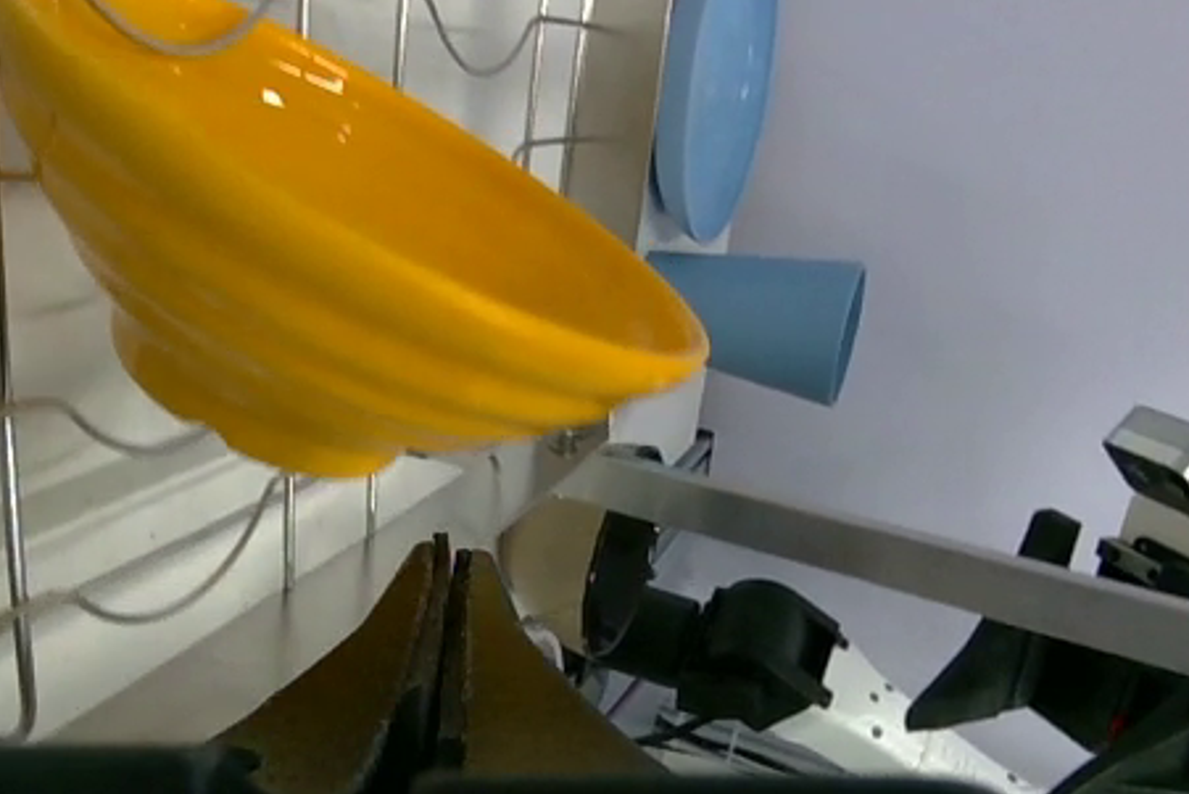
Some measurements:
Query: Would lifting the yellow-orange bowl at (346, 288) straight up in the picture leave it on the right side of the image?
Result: no
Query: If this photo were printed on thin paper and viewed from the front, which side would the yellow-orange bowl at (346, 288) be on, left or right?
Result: left
